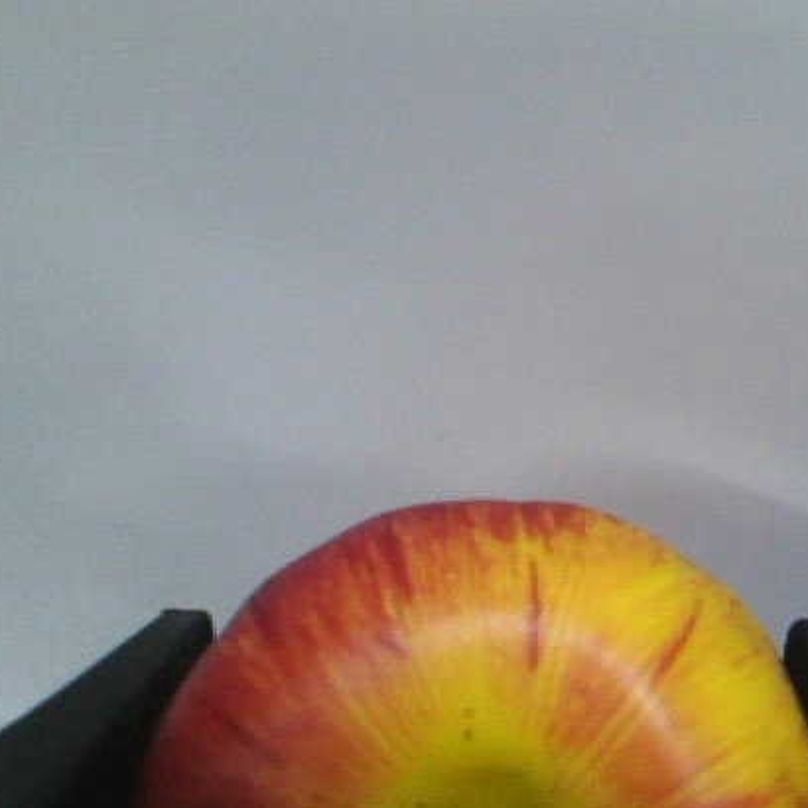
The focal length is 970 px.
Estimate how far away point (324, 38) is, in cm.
13.7
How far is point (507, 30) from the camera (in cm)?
13.1
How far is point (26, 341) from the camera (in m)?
0.165
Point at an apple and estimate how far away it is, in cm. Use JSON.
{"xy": [491, 720], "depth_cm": 8.9}
